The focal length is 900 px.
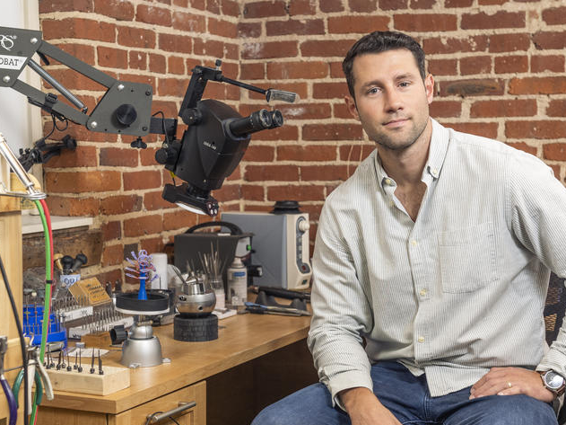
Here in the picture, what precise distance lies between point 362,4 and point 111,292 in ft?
4.90

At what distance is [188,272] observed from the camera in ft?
8.63

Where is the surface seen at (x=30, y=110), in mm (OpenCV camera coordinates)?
(-775, -311, 2773)

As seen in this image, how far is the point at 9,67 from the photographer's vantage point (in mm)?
2100

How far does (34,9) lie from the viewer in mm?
2748

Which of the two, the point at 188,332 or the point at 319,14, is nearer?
the point at 188,332

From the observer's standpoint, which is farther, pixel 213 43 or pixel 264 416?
pixel 213 43

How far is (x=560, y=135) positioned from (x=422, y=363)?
4.50ft

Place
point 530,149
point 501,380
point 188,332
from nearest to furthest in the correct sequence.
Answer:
point 501,380 → point 188,332 → point 530,149

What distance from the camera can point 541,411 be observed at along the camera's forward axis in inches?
76.3

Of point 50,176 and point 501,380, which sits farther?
point 50,176

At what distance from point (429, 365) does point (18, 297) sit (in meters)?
1.00

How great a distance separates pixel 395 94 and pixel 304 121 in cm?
134

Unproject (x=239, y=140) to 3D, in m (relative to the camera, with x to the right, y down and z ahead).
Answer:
(-0.11, -0.18, 2.32)

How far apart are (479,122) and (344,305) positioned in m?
1.30

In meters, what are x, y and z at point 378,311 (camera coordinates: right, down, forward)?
(0.24, 0.24, 2.24)

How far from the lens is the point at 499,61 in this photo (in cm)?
325

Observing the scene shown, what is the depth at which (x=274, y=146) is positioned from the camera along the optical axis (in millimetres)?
3579

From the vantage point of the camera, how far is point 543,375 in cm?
204

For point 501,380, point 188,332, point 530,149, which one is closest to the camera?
point 501,380

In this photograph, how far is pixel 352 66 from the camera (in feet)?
7.49

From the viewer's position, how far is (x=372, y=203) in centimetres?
228

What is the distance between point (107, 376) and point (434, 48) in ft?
6.39
